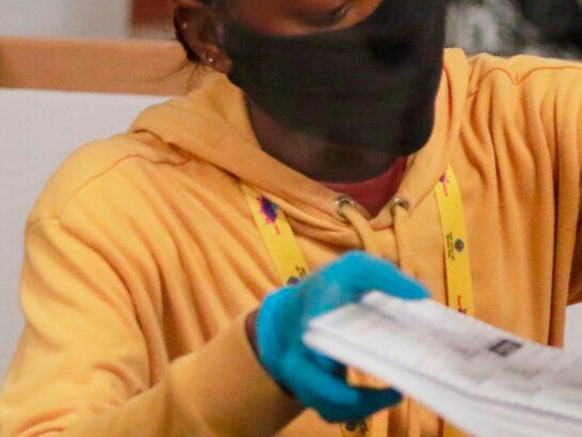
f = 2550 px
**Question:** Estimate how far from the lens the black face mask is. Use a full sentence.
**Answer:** From the lens, the black face mask is about 1.56 m away.

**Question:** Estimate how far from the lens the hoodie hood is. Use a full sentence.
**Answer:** From the lens, the hoodie hood is about 1.62 m away.

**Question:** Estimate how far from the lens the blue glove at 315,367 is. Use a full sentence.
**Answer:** From the lens, the blue glove at 315,367 is about 1.40 m away.

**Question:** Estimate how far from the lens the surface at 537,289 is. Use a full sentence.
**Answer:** From the lens, the surface at 537,289 is about 1.72 m away.

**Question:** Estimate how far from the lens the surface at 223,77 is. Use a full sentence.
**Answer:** From the lens, the surface at 223,77 is about 1.63 m away.

